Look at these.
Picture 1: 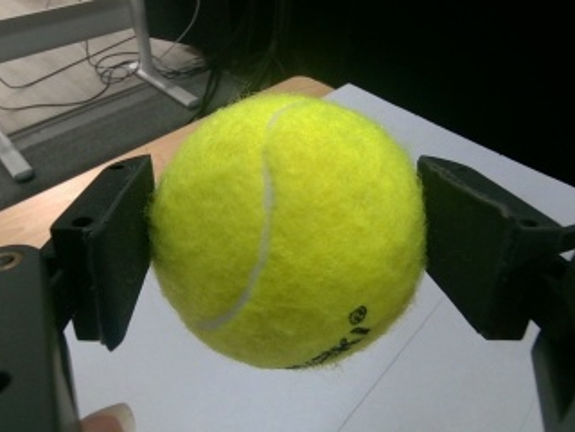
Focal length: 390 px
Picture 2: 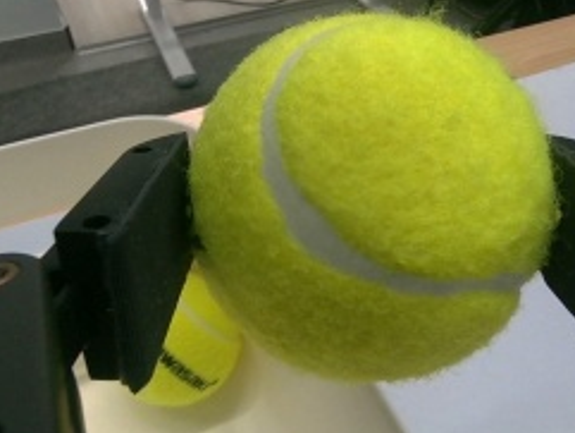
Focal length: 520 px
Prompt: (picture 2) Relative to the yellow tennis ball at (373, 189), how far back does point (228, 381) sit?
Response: 207 mm

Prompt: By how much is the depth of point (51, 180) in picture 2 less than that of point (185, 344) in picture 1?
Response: 83 mm

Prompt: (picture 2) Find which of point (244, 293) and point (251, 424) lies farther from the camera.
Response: point (251, 424)

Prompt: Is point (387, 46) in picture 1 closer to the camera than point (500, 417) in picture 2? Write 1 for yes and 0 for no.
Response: 0

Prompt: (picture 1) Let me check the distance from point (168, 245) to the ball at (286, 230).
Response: 32 mm

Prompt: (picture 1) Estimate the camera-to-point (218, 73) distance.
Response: 2018 mm

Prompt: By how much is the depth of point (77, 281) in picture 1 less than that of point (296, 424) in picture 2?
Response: 177 mm

